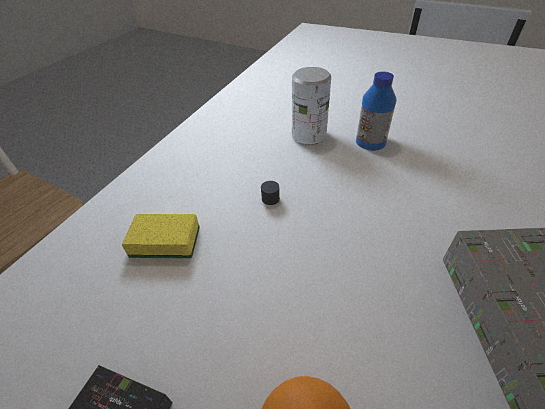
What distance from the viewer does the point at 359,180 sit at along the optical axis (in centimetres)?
55.1

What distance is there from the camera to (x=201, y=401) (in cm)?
33.1

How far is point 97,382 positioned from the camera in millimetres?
320

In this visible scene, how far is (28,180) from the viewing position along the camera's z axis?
1276mm

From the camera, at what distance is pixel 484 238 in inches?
15.13

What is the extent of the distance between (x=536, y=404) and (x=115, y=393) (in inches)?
14.51

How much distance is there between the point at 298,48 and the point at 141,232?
0.745 meters

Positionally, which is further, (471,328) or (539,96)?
(539,96)

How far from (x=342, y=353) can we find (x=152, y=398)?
19.2cm

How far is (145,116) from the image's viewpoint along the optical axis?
2.489 metres

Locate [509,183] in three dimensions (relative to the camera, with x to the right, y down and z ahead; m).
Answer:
(0.374, -0.033, 0.531)

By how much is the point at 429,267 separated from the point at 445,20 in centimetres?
138.2

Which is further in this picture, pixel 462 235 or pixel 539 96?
pixel 539 96

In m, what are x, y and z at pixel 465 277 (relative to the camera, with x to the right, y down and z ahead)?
(0.219, 0.082, 0.382)

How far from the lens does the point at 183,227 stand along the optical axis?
0.455 m

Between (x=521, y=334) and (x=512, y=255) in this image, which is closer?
(x=521, y=334)

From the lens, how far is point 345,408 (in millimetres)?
267

